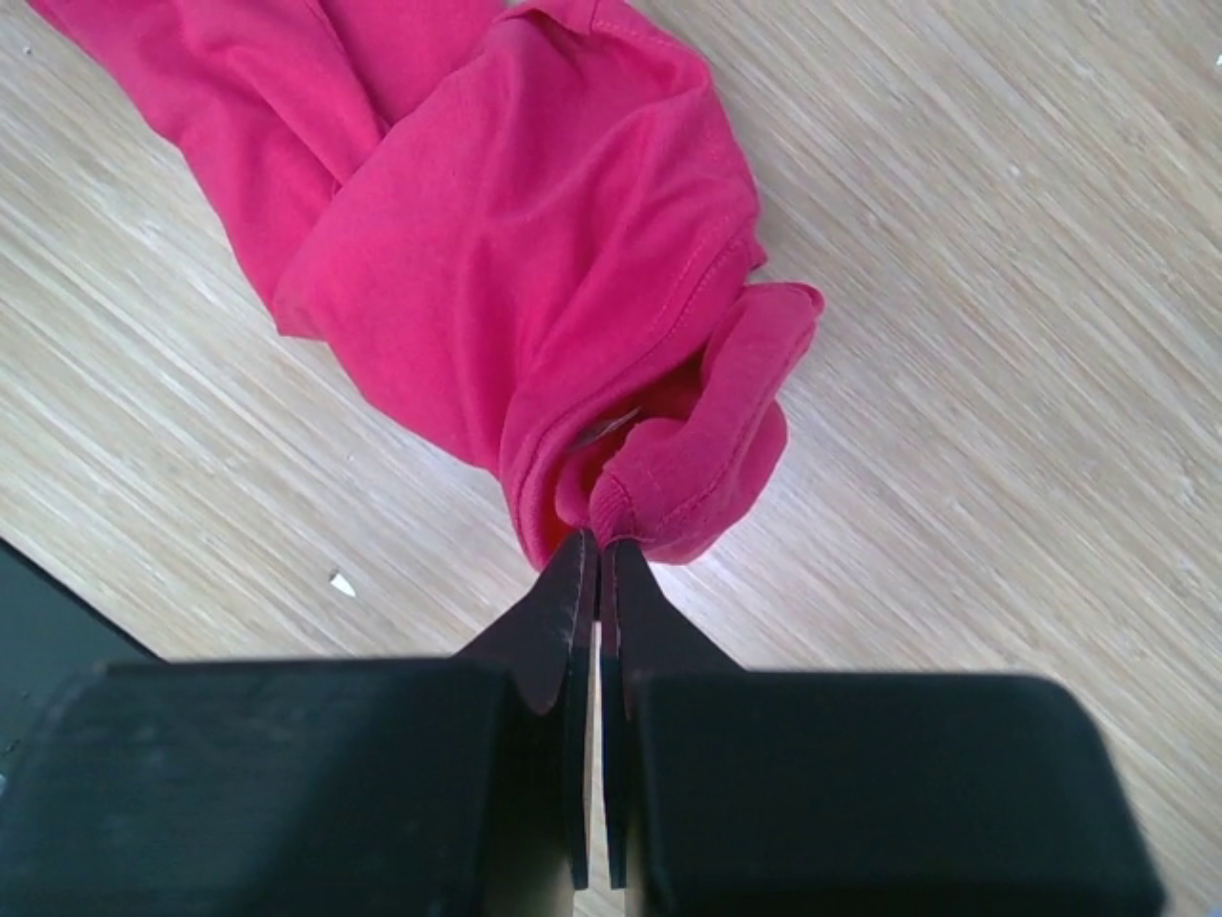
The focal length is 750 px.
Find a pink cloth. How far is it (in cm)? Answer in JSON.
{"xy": [489, 199], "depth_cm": 25.1}
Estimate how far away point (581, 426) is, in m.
0.233
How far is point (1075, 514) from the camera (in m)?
0.323
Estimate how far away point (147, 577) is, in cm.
35.6
